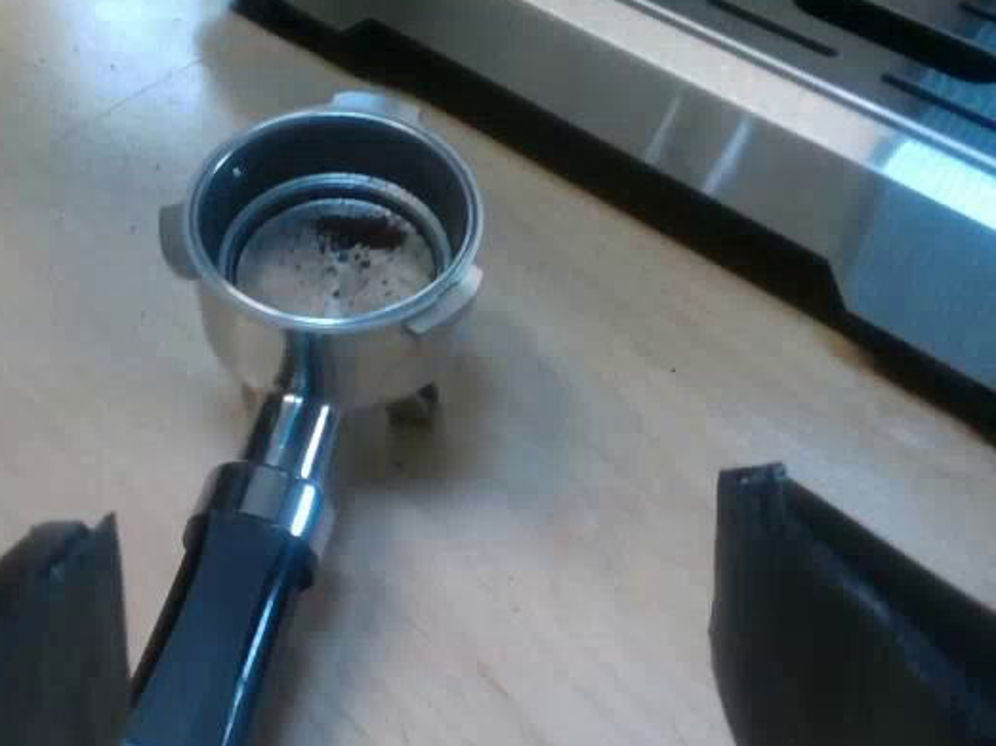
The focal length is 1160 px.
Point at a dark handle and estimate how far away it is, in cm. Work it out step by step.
Pixel: (201, 676)
Edges: (156, 622), (269, 662)
Size in pixels = √((269 - 156)² + (662 - 622)²) = 120 px
Real size ≈ 2.1 cm
Depth = focal length × real size / size in pixels = 1160 × 2.1 / 120 = 20.3 cm
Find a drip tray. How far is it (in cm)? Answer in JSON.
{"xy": [769, 39], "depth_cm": 29.5}
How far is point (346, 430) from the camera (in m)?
0.28
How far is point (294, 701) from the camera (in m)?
0.23
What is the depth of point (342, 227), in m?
0.25
